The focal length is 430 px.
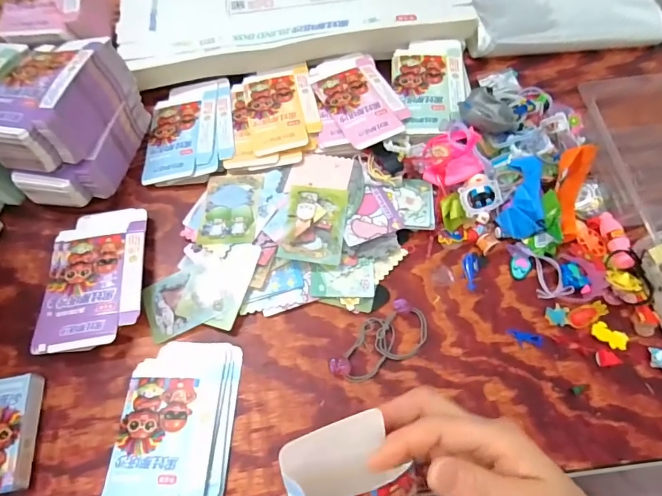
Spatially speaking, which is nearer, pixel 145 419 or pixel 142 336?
pixel 145 419

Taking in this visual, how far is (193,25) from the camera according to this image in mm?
550

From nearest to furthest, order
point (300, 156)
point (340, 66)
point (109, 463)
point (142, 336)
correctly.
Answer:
point (109, 463) → point (142, 336) → point (300, 156) → point (340, 66)

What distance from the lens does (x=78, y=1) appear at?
502 millimetres

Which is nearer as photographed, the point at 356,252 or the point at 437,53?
the point at 356,252

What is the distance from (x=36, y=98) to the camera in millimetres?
421

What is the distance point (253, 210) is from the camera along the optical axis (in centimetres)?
45.9

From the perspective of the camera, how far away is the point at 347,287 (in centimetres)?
43.0

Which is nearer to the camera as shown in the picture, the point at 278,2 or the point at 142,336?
the point at 142,336

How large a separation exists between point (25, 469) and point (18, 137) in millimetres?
296

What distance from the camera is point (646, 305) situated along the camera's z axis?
16.21 inches

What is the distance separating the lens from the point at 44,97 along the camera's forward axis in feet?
1.378

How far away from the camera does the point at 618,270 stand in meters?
0.432

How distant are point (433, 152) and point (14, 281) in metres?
0.469

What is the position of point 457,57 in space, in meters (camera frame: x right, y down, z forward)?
(0.156, -0.236, 0.534)

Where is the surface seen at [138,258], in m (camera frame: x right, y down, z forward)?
(-0.196, 0.011, 0.440)

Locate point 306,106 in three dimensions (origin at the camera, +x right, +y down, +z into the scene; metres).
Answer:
(-0.029, -0.169, 0.514)

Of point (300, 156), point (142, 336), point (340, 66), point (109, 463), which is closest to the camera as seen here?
point (109, 463)

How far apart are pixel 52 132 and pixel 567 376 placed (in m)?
0.535

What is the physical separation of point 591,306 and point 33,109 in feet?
1.856

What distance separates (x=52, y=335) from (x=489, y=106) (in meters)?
0.511

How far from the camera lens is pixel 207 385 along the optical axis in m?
0.390

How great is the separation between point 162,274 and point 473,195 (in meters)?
0.341
